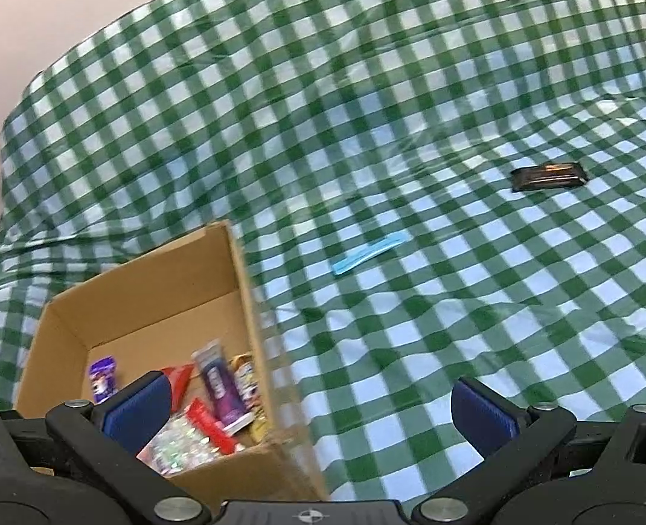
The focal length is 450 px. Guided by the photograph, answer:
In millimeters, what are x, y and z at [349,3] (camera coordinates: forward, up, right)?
(664, 431, 46)

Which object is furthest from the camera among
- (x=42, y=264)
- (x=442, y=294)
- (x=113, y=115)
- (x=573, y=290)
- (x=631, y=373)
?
(x=113, y=115)

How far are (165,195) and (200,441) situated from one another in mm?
480

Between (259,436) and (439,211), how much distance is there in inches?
16.11

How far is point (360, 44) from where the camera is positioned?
0.689m

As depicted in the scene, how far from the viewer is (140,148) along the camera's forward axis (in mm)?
724

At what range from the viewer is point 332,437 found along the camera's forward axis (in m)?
0.412

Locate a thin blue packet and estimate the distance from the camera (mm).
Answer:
(367, 254), 619 mm

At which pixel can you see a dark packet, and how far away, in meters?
(549,179), 0.598 meters

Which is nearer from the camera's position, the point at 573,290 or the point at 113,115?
the point at 573,290

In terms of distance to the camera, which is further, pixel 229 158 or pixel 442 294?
pixel 229 158

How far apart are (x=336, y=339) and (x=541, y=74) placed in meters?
0.615

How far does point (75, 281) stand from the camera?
0.668 m

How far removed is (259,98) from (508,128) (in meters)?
0.438

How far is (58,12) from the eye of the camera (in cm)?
73.1

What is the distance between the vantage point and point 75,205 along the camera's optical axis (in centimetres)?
73.4

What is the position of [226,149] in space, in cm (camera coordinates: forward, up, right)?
(72.9, 18.9, -16.1)

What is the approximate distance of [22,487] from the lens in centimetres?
5.1

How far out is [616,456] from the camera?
0.207 ft
